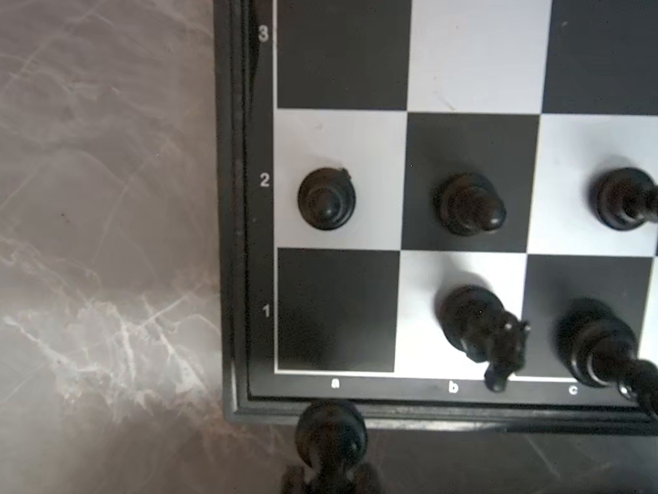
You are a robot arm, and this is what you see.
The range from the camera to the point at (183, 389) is fifteen centimetres.
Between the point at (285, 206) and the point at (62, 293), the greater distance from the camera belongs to the point at (62, 293).
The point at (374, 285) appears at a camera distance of twelve centimetres.
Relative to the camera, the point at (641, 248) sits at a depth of twelve centimetres.
